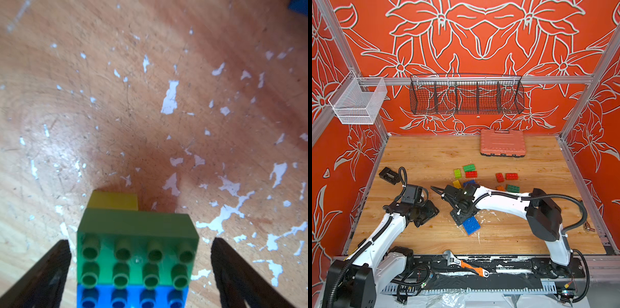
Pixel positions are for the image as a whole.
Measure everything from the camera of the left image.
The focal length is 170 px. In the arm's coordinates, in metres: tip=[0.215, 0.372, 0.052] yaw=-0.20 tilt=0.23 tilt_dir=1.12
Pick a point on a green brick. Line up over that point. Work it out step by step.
Green brick: at (137, 255)
Spot straight below the gripper: (143, 249)
Offset right in the image ~ -0.003 m
Offset up in the image ~ 0.003 m
Image right, in the arm's axes = (cos(yaw), sin(yaw)) = (cos(-0.20), sin(-0.20)) = (0.980, -0.199)
Image up, in the arm's axes = (-sin(yaw), cos(yaw)) = (0.199, 0.980)
Move = offset right * image right + offset up * image up = -0.003 * (0.980, -0.199) + 0.003 * (0.199, 0.980) = (-0.002, 0.004) m
New position = tip + move = (0.215, 0.372) + (-0.002, 0.004) = (0.213, 0.376) m
Length of the move = sqrt((-0.002)**2 + 0.004**2) = 0.004 m
Already lined up (within 0.02 m)? 0.004 < 0.02, so yes
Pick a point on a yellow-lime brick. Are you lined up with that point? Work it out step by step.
Yellow-lime brick: at (114, 200)
Spot straight below the gripper: (143, 249)
Offset right in the image ~ -0.017 m
Offset up in the image ~ 0.016 m
Image right, in the arm's axes = (cos(yaw), sin(yaw)) = (cos(-0.20), sin(-0.20)) = (0.980, -0.199)
Image up, in the arm's axes = (-sin(yaw), cos(yaw)) = (0.199, 0.980)
Move = offset right * image right + offset up * image up = -0.017 * (0.980, -0.199) + 0.016 * (0.199, 0.980) = (-0.013, 0.019) m
New position = tip + move = (0.215, 0.372) + (-0.013, 0.019) = (0.202, 0.391) m
Length of the move = sqrt((-0.013)**2 + 0.019**2) = 0.023 m
Lined up (within 0.02 m)? 0.023 >= 0.02, so no
